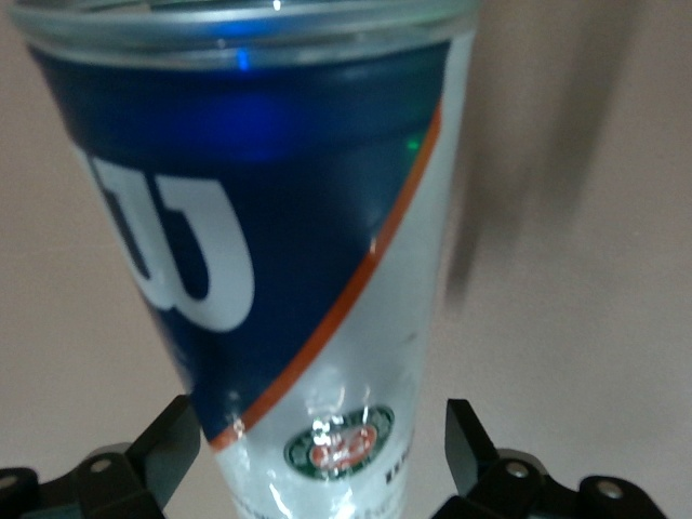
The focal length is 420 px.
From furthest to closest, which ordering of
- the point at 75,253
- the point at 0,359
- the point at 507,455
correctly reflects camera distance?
the point at 0,359, the point at 75,253, the point at 507,455

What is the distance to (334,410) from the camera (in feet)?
0.296

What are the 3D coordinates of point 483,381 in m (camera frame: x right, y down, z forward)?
(0.065, 0.057, 0.203)

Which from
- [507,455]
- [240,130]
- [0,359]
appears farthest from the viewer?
[0,359]

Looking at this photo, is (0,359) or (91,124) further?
(0,359)

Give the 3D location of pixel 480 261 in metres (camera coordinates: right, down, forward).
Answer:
(0.049, -0.001, 0.158)

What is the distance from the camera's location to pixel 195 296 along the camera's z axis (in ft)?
0.232

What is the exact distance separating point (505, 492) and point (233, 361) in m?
0.069

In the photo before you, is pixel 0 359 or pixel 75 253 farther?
pixel 0 359

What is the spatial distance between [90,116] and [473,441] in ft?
0.390

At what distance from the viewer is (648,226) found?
147 mm

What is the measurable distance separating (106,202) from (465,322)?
146 mm

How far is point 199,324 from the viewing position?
0.075 m

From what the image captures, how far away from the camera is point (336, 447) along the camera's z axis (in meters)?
0.100

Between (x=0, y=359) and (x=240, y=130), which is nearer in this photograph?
(x=240, y=130)

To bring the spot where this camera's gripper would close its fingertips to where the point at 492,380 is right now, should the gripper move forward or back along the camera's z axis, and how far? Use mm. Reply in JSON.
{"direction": "forward", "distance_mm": 38}

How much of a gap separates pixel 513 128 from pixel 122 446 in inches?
10.10

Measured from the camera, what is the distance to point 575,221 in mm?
146

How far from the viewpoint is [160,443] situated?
12.0cm

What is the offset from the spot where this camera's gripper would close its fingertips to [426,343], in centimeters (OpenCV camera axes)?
(4.4, -2.8, 1.9)

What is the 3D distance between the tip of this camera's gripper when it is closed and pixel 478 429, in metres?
0.063

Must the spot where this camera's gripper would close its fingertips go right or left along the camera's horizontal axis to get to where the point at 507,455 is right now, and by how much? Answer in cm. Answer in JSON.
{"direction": "right", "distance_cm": 5.6}

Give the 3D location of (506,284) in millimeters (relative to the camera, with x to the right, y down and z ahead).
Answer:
(62, 8, 165)

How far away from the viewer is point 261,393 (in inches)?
3.33

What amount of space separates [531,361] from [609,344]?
0.034m

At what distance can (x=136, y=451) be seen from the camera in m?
0.115

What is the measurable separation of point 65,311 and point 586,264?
21.3 cm
